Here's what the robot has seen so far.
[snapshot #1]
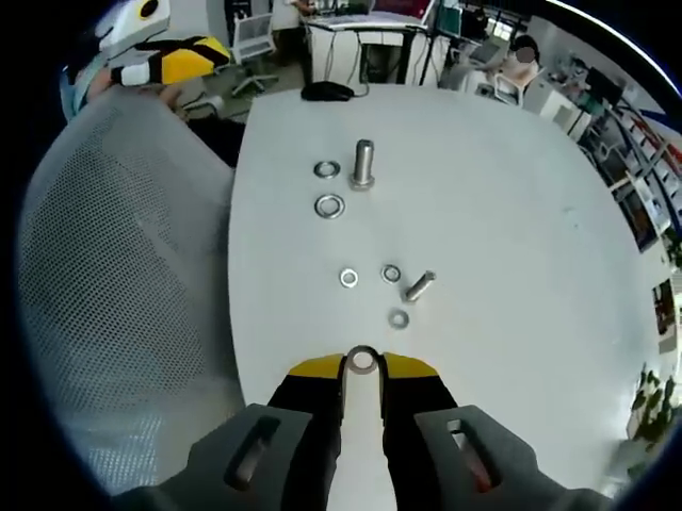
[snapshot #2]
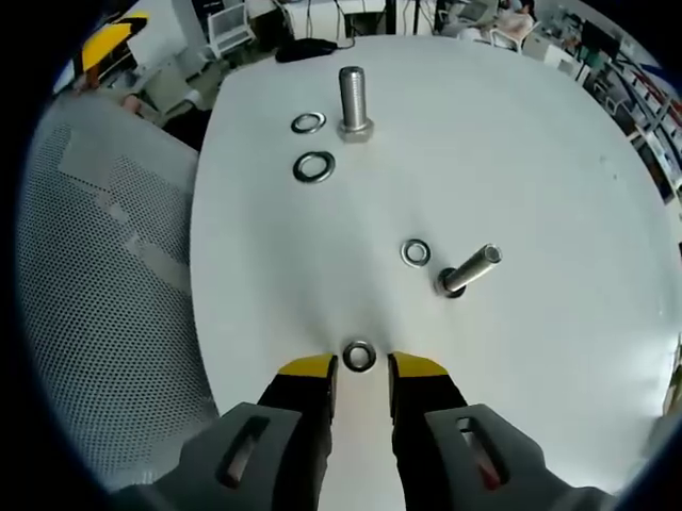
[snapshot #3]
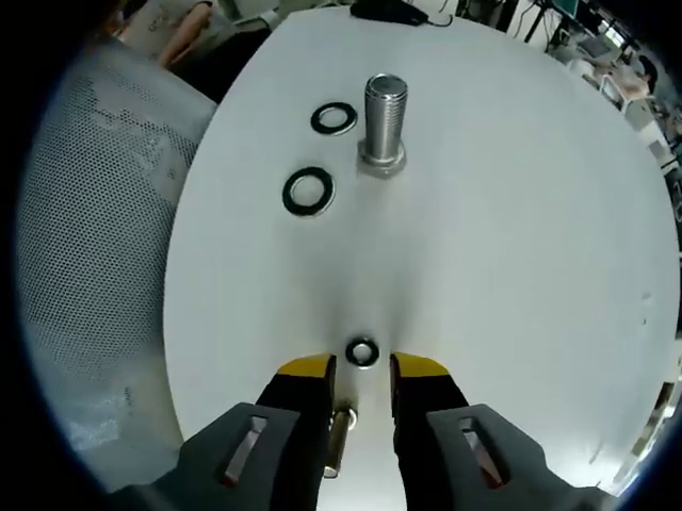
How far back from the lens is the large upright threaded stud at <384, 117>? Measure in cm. 9.0
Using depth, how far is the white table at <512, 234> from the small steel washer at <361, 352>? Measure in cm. 12.6
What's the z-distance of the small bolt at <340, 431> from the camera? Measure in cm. 9.1
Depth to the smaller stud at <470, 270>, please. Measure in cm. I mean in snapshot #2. 9.4
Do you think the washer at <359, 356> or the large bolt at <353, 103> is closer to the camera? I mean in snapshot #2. washer
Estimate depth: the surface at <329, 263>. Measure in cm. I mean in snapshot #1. 23.0
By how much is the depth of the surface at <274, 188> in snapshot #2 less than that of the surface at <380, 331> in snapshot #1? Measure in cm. 3.3
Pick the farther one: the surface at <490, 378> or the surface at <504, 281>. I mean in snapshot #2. surface at <504, 281>
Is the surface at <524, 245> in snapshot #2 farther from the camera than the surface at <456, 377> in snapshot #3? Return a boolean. True
